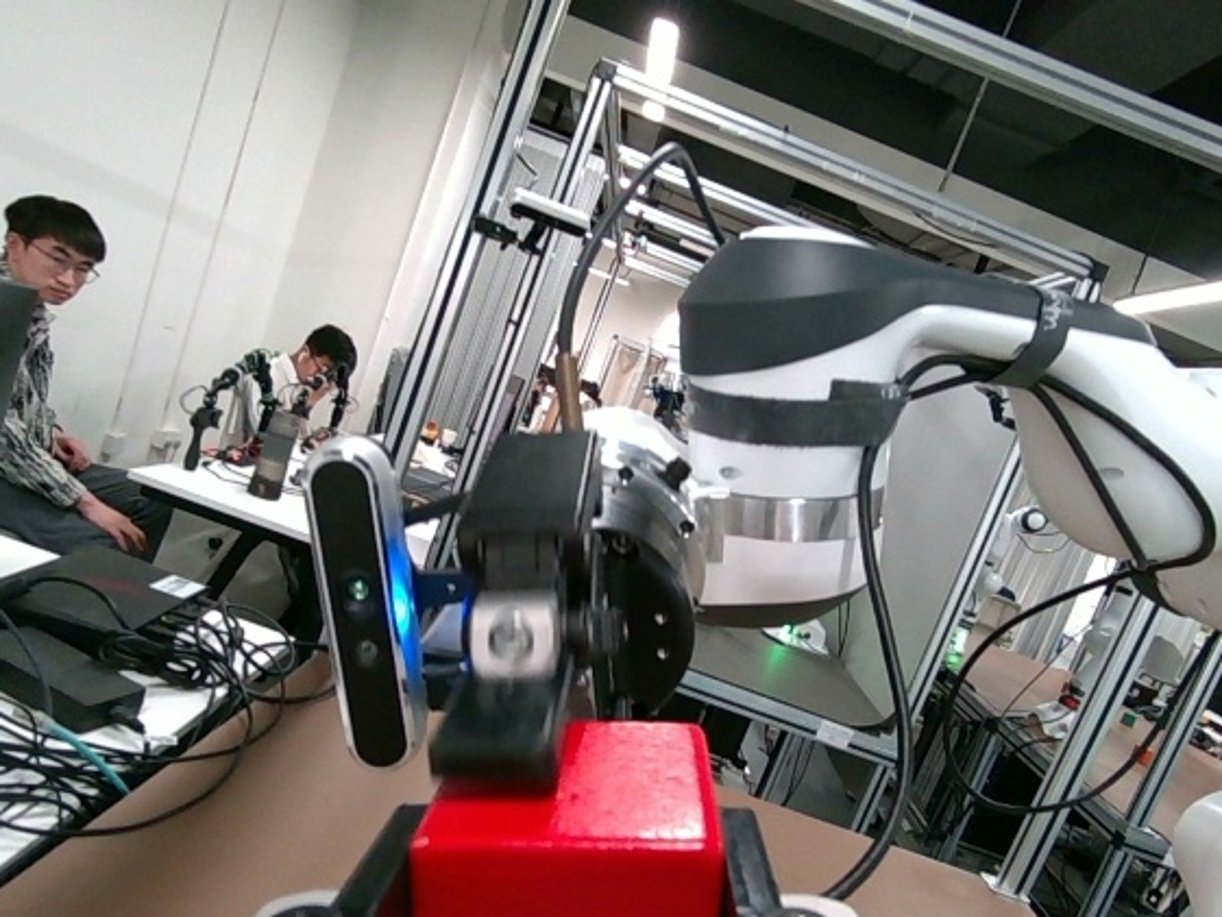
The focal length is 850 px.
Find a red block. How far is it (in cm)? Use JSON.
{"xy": [567, 905], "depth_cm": 13.0}
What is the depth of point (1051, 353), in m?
0.39
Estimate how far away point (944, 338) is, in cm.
38.3
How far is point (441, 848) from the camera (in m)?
0.13
